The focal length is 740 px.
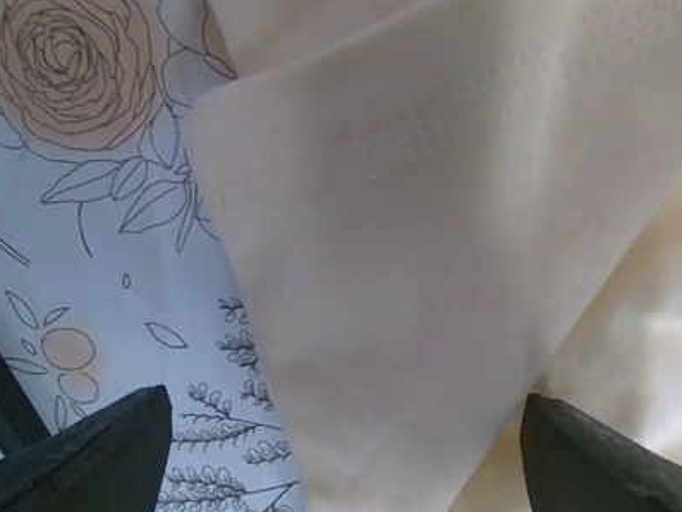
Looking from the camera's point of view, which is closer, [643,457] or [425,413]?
[643,457]

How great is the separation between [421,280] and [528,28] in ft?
0.149

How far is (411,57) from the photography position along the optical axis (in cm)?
12.1

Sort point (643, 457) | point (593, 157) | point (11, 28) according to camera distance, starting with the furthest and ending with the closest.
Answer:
point (11, 28)
point (593, 157)
point (643, 457)

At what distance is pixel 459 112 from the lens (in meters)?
0.123

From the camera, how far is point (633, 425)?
15.4cm

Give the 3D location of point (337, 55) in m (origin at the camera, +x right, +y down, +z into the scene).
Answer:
(-0.001, -0.032, 0.123)

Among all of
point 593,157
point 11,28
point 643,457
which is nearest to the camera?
point 643,457

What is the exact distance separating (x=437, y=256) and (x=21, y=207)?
0.089 m

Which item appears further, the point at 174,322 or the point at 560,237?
the point at 174,322

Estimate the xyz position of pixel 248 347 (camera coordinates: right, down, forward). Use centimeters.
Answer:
(-2.1, 2.1, 16.3)

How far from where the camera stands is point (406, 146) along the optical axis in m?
0.126

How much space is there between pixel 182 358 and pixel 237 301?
2.0 cm

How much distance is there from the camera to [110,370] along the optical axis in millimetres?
169

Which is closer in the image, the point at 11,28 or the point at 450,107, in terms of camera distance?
the point at 450,107

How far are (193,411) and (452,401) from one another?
0.210 ft

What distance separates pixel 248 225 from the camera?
0.447 ft

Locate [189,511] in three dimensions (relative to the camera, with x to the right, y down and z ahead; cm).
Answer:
(-3.8, 6.4, 18.1)

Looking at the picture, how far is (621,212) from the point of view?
0.411 ft

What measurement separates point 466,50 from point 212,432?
0.104m

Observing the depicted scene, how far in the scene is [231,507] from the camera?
0.589 ft

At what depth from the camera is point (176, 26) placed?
0.464 ft

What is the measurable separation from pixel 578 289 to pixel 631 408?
3.9 cm
